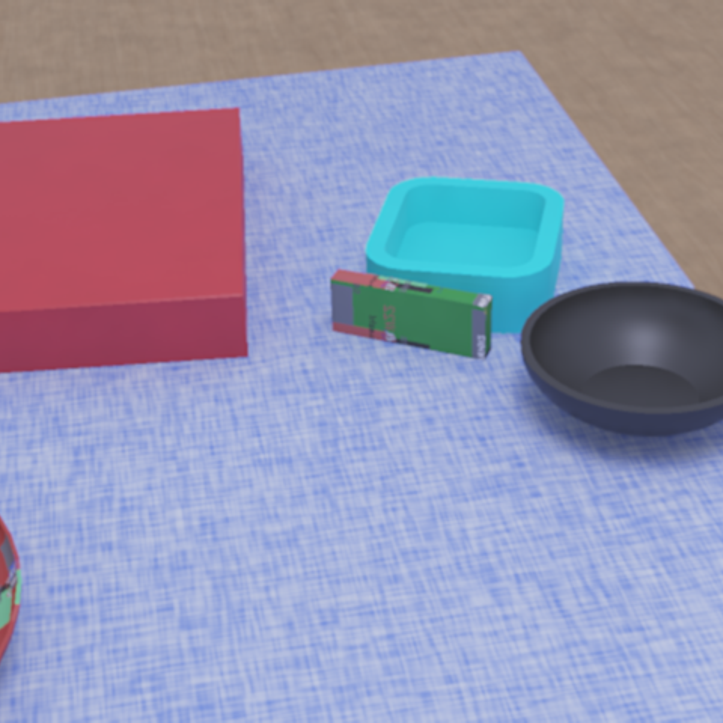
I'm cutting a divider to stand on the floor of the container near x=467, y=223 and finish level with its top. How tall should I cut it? 0.019 m
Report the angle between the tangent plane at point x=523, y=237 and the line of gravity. 89°
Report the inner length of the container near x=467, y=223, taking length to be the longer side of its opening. 0.070 m
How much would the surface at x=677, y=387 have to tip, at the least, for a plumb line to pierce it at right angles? 0°
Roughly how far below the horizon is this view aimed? 33°
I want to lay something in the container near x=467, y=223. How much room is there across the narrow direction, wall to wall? 0.062 m
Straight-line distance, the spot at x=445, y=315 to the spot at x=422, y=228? 0.095 m
